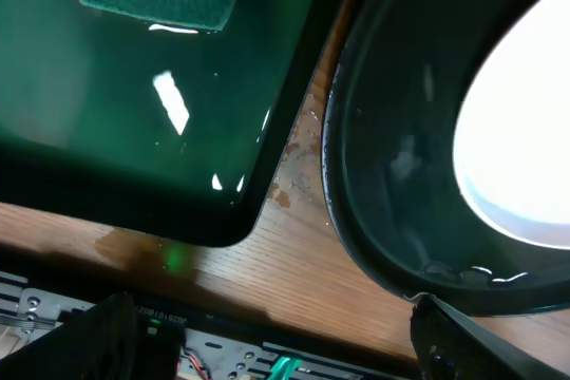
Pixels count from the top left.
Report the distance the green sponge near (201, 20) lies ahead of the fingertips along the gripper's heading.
10.1cm along the approach axis.
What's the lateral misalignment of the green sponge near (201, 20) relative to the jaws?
It's 3.3cm to the left.
